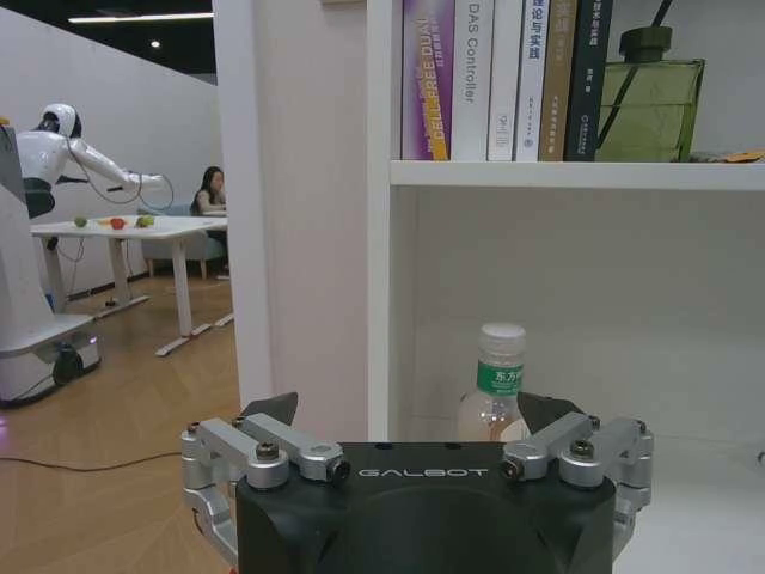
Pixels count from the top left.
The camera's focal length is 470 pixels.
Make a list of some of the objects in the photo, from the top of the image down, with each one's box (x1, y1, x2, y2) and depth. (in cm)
white book: [451, 0, 495, 161]; 37.4 cm
white book: [488, 0, 524, 161]; 36.7 cm
white book: [515, 0, 550, 161]; 36.9 cm
brown book: [539, 0, 577, 161]; 36.0 cm
black book: [564, 0, 613, 161]; 35.7 cm
purple book: [402, 0, 454, 160]; 38.4 cm
green glass bottle: [596, 26, 705, 161]; 41.6 cm
light blue sofa: [137, 203, 226, 279]; 477.9 cm
white table: [31, 215, 227, 356]; 302.3 cm
clear plastic bottle: [458, 323, 530, 441]; 41.6 cm
white table: [613, 436, 765, 574]; 48.0 cm

